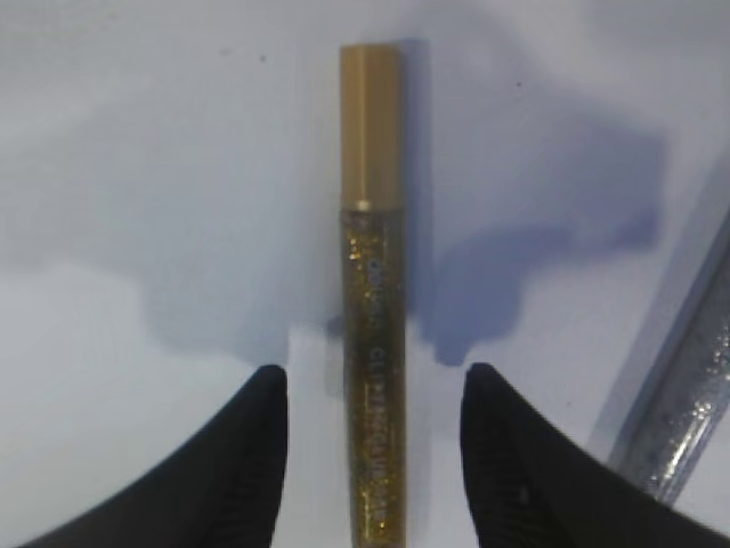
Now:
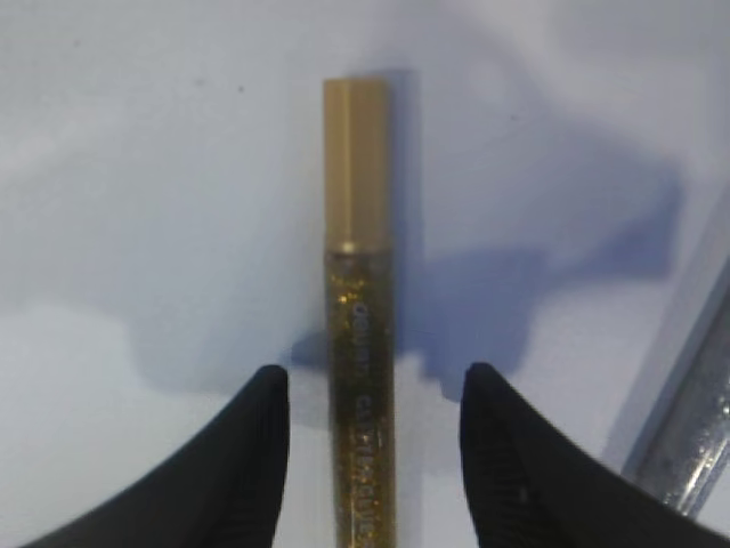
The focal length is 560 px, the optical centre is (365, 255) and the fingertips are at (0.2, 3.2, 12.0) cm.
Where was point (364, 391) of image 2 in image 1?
[377, 343]
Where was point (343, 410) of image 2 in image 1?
[358, 362]
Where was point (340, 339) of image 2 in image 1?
[355, 294]
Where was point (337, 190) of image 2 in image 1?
[352, 151]
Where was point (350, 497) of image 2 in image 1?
[364, 445]
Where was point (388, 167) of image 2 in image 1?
[400, 130]
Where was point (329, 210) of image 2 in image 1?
[345, 171]
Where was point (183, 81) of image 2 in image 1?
[205, 53]
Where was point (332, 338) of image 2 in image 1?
[348, 293]
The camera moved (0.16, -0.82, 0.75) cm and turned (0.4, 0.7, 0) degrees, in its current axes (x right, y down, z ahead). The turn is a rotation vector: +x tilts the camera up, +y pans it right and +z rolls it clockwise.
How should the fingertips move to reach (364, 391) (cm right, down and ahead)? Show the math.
Match in image 1: (377, 343)
Lens distortion: small
Corrected for the turn = (377, 343) rotated by (-0.4, -0.7, 0) degrees = (370, 347)
Disparity in y = 347 - 391 = -44 px
Pixels from centre = 347 - 255 = 92 px
Depth = (focal length × move down - pixels from centre × move ahead) / disparity = (560 × (-0.82) - 92 × 0.75) / (-44) = (-459.2 - 69) / (-44) = -528.2 / (-44) = 12.0 cm
Right of the camera = (x - centre x) × depth / focal length = (364 - 365) × 12.0 / 560 = 0.0 cm
Down from the camera = (y - centre y) × depth / focal length = (391 - 255) × 12.0 / 560 = 2.9 cm
Offset = (right, down, depth) - fingertips = (0.0, 2.9, 12.0) - (0.2, 3.2, 12.0) = (-0.2, -0.3, 0.0) cm
Between the fingers? yes
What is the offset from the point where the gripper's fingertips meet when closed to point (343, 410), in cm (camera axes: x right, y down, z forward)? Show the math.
Match in image 1: (358, 362)
Lens distortion: small
Corrected for the turn = (358, 362) rotated by (-0.4, -0.7, 0) degrees = (351, 366)
Disparity in y = 366 - 410 = -44 px
Pixels from centre = 366 - 255 = 111 px
Depth = (focal length × move down - pixels from centre × move ahead) / disparity = (560 × (-0.82) - 111 × 0.75) / (-44) = (-459.2 - 83.25) / (-44) = -542.45 / (-44) = 12.3 cm
Right of the camera = (x - centre x) × depth / focal length = (343 - 365) × 12.3 / 560 = -0.5 cm
Down from the camera = (y - centre y) × depth / focal length = (410 - 255) × 12.3 / 560 = 3.4 cm
Offset = (right, down, depth) - fingertips = (-0.5, 3.4, 12.3) - (0.2, 3.2, 12.0) = (-0.7, 0.2, 0.3) cm
Between the fingers? yes
